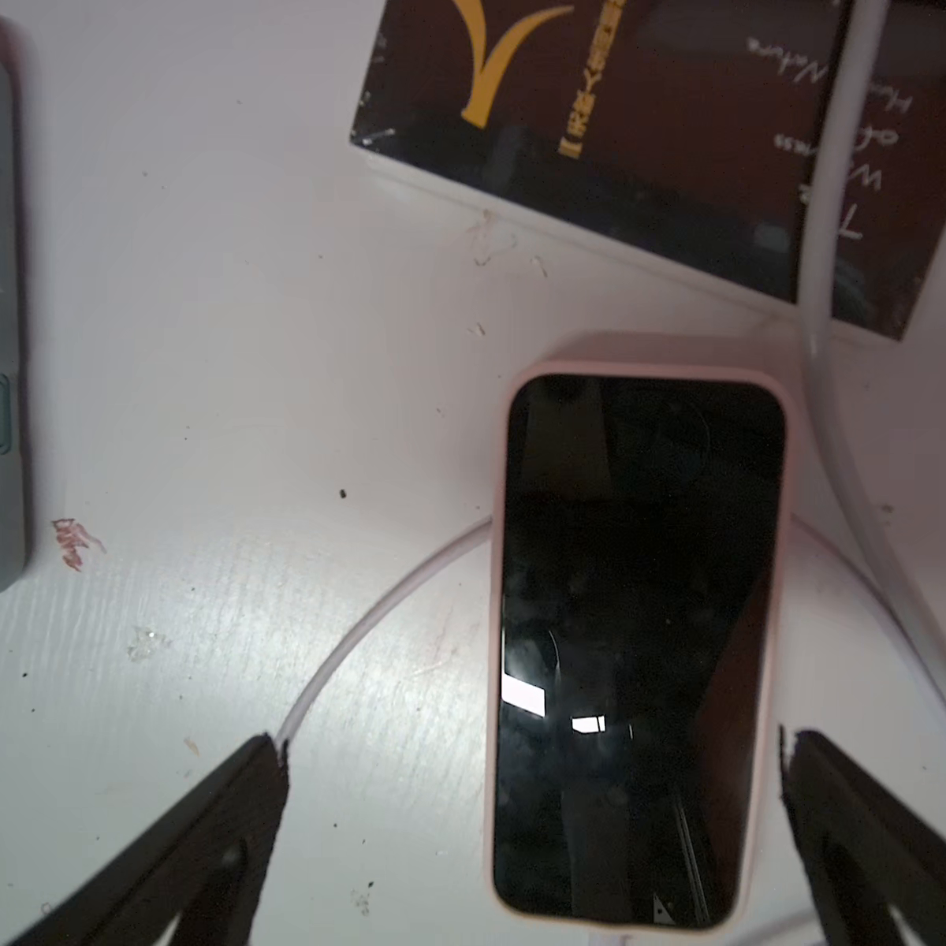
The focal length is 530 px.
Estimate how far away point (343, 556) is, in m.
0.15
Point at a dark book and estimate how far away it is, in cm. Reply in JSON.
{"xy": [638, 122], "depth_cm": 12.9}
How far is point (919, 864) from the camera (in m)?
0.07
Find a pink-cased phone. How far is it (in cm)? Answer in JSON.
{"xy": [638, 647], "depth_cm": 14.1}
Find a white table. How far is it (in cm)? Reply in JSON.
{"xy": [239, 393], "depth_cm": 15.3}
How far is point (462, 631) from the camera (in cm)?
15.5
